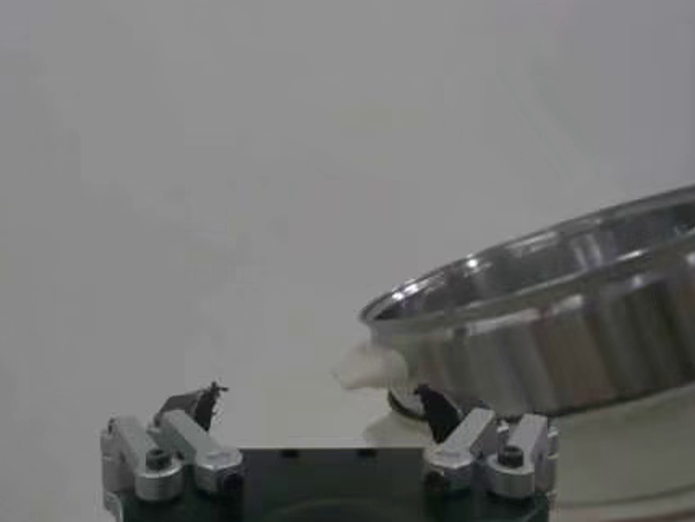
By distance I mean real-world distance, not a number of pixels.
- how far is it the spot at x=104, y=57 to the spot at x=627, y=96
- 78.4cm or so.
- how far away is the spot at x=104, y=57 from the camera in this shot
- It's 64.1cm away.
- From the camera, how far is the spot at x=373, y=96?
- That's 75.8cm.
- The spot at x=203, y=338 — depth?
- Roughly 67.6cm from the viewpoint.
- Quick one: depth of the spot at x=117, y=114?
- About 64.5cm.
